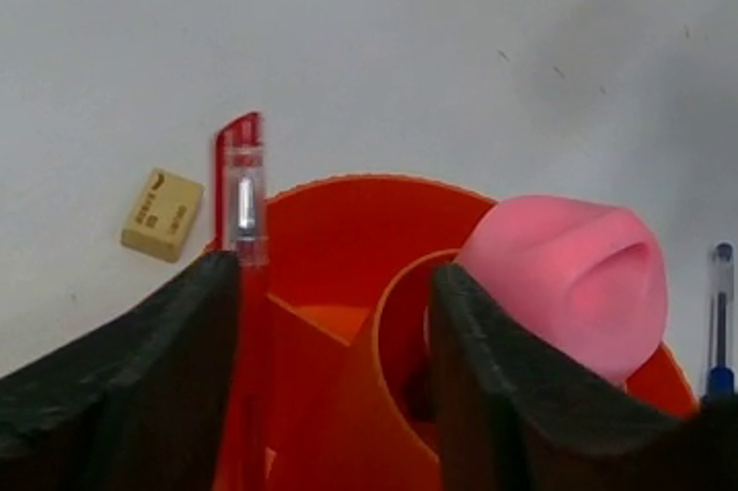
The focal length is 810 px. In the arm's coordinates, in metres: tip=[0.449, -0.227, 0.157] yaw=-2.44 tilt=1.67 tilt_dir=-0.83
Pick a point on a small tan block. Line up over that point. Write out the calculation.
Small tan block: at (163, 214)
Where the gripper would land: (251, 446)
Gap right in the picture ≈ -0.035 m
Gap up in the picture ≈ 0.116 m
Picture right, in the arm's axes = (cos(yaw), sin(yaw)) = (cos(-2.44), sin(-2.44)) = (-0.764, -0.645)
Picture up, in the arm's axes = (-sin(yaw), cos(yaw)) = (0.645, -0.764)
Move = gap right × picture right + gap up × picture up = -0.035 × (-0.764, -0.645) + 0.116 × (0.645, -0.764) = (0.102, -0.066) m
Goal = tip + move = (0.449, -0.227) + (0.102, -0.066) = (0.551, -0.293) m
Distance to move = √(0.102² + (-0.066)²) = 0.121 m
Lined up already (within 0.02 m)? 0.121 ≥ 0.02, so no
